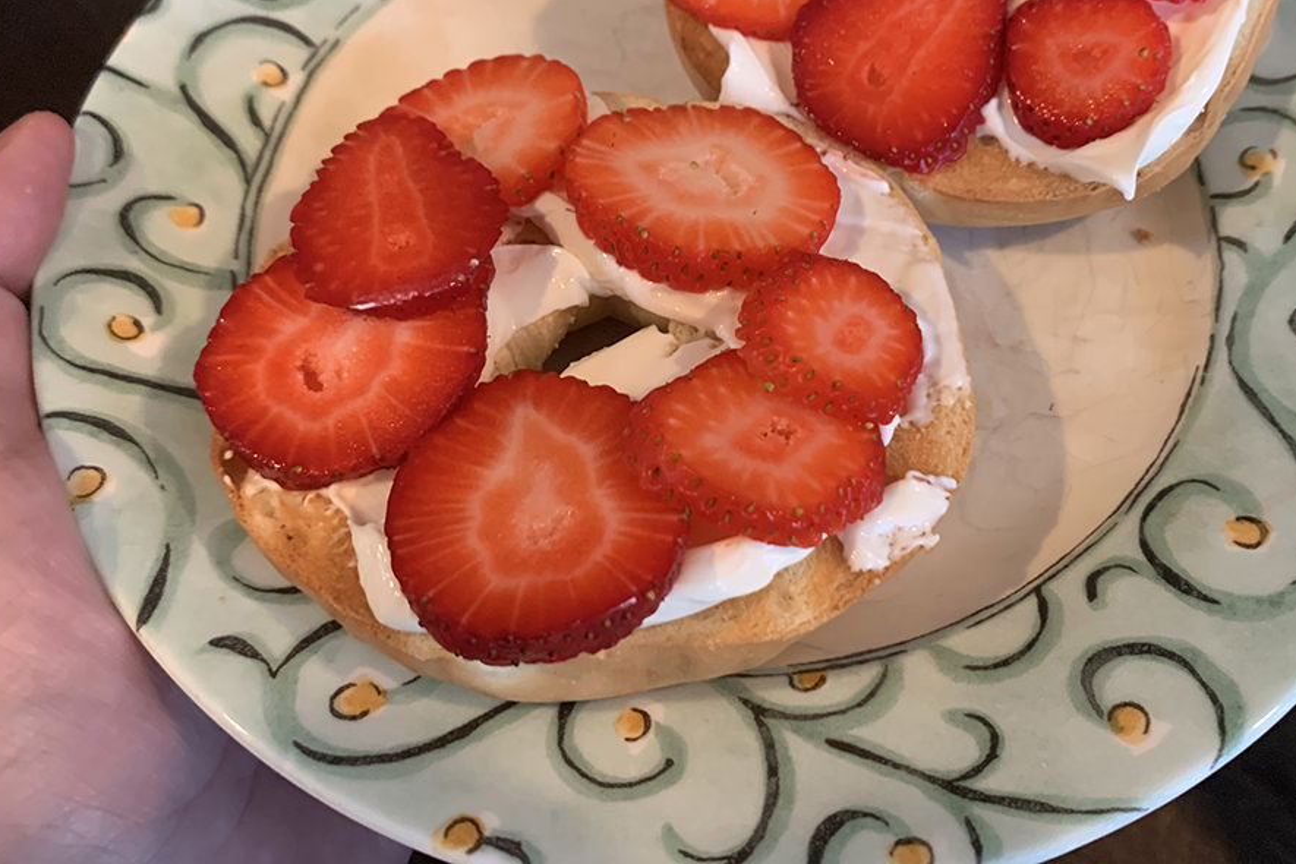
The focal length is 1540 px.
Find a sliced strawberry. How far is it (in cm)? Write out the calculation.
Location: (532, 523)
Opposite edges: (514, 372), (549, 661)
Size in the image = √((549 - 514)² + (661 - 372)²) = 291 px
True size ≈ 3.7 cm
Depth = focal length × true size / size in the image = 1540 × 3.7 / 291 = 19.6 cm
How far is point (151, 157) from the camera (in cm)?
26.3
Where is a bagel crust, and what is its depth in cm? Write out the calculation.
Location: (645, 650)
Opposite edges: (286, 576), (961, 482)
Size in the image = √((961 - 286)² + (576 - 482)²) = 682 px
True size ≈ 9.4 cm
Depth = focal length × true size / size in the image = 1540 × 9.4 / 682 = 21.2 cm
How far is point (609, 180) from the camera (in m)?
0.224
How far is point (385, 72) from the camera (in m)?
0.285
